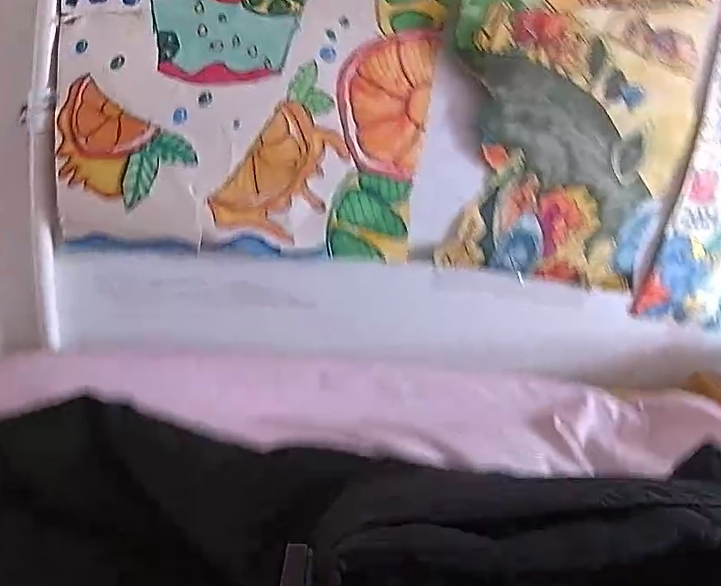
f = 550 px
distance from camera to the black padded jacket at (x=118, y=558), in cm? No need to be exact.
17 centimeters.
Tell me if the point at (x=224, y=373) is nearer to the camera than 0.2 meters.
No.
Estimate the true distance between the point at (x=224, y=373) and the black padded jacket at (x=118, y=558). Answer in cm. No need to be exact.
20 centimeters.
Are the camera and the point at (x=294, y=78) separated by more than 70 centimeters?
No.
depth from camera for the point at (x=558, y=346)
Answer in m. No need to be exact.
0.53 meters.
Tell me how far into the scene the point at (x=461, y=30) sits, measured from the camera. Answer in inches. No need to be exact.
14 inches.
